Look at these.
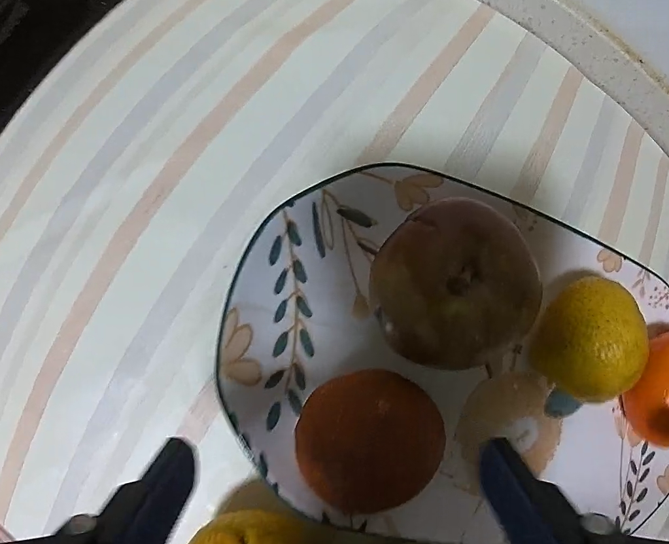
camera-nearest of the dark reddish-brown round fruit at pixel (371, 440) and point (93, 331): dark reddish-brown round fruit at pixel (371, 440)
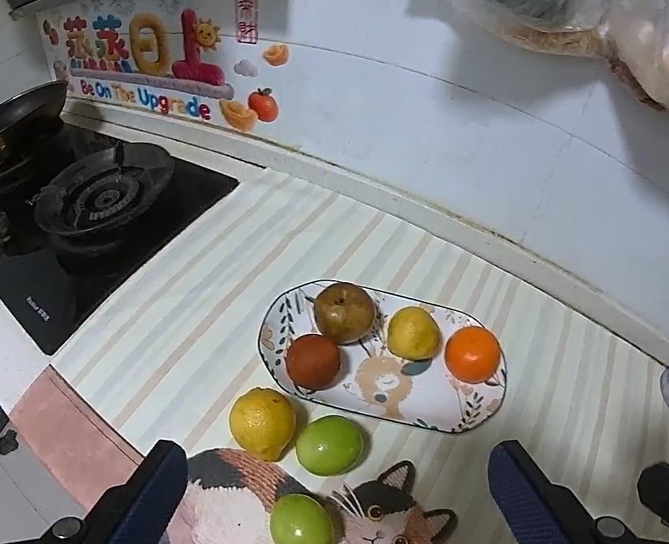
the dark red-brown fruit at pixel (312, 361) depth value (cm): 37
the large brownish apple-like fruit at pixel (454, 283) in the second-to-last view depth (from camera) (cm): 12
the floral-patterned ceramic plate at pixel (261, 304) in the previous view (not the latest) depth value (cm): 16
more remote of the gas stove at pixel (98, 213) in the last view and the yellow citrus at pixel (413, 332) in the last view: gas stove
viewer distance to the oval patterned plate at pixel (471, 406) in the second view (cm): 40
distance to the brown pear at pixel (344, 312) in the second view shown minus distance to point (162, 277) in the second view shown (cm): -10
